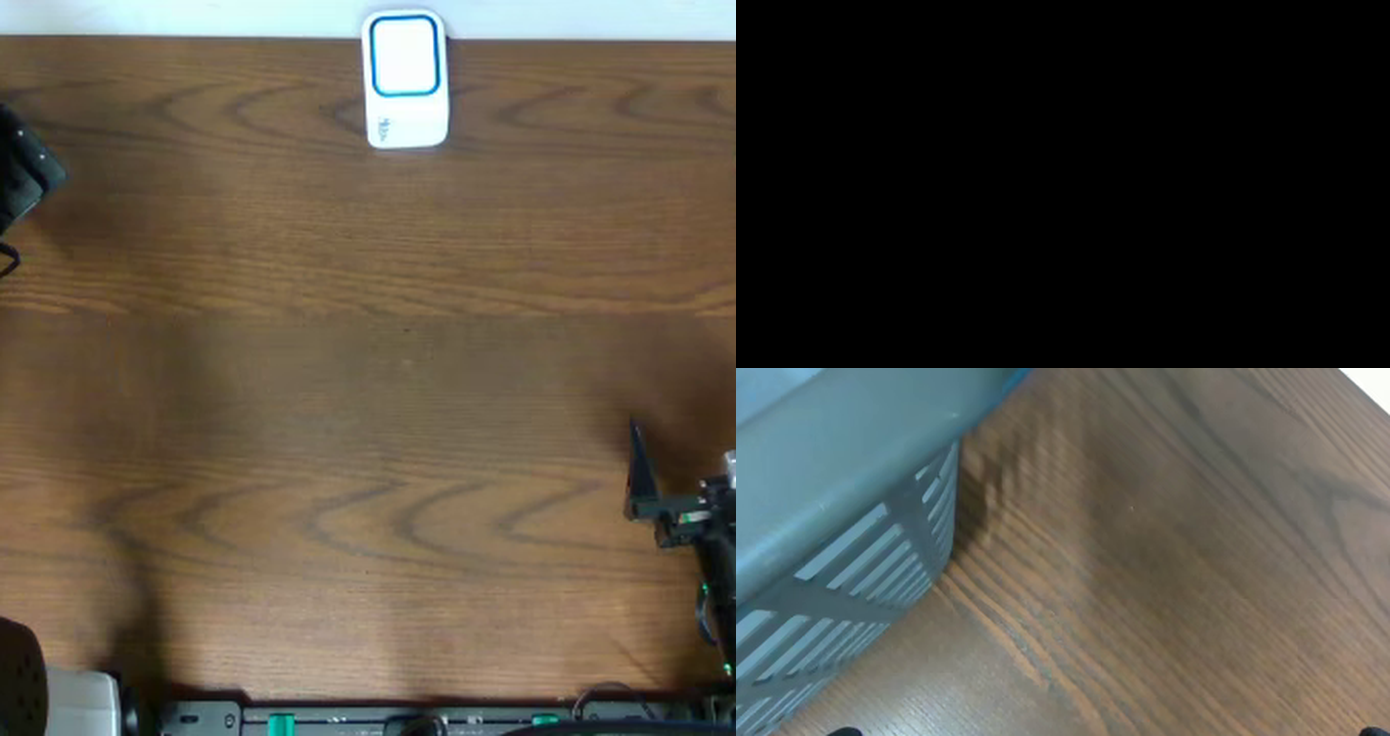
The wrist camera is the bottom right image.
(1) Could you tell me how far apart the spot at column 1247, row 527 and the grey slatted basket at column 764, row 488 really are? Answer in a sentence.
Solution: I'd say 34.0 centimeters.
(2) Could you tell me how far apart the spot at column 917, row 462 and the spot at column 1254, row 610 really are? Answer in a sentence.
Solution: I'd say 31.5 centimeters.
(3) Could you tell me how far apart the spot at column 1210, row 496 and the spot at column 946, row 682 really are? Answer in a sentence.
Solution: I'd say 22.9 centimeters.
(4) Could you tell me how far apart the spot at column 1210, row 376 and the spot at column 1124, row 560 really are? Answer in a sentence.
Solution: I'd say 16.7 centimeters.
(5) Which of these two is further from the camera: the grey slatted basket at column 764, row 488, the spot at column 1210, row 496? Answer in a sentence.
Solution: The spot at column 1210, row 496 lies farther out.
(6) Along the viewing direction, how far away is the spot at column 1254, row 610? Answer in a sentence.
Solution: Its depth is about 35.3 centimeters.
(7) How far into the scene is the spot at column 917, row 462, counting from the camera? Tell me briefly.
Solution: 9.2 centimeters, roughly.
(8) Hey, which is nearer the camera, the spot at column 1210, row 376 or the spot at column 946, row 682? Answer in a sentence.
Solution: It's the spot at column 946, row 682.
